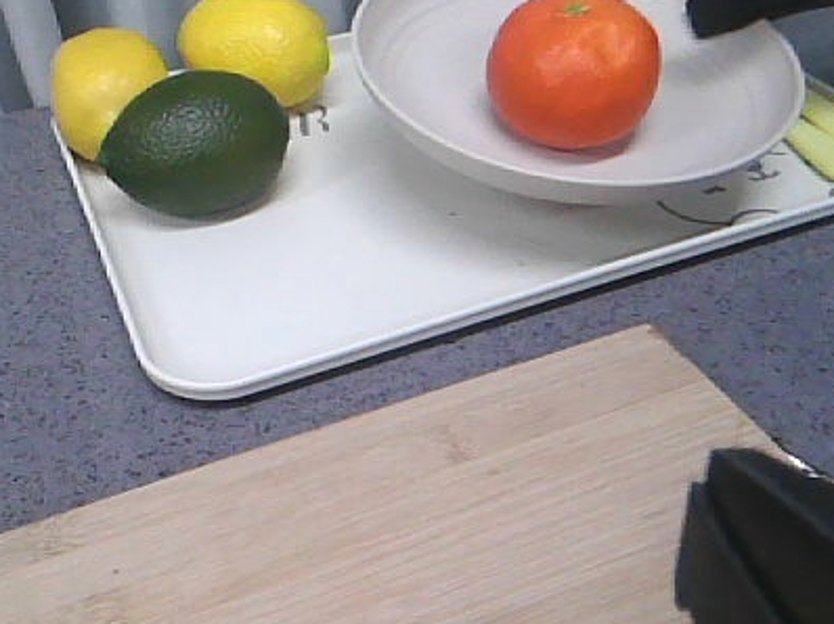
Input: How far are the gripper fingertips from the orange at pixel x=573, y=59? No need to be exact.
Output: 36 centimeters
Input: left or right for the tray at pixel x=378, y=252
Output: right
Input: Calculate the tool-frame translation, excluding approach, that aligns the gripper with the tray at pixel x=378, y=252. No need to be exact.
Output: right by 3 centimeters and down by 7 centimeters
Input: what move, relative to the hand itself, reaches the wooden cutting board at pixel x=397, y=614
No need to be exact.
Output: right by 2 centimeters, down by 12 centimeters and forward by 15 centimeters
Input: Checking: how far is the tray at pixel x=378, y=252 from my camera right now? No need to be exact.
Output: 45 centimeters
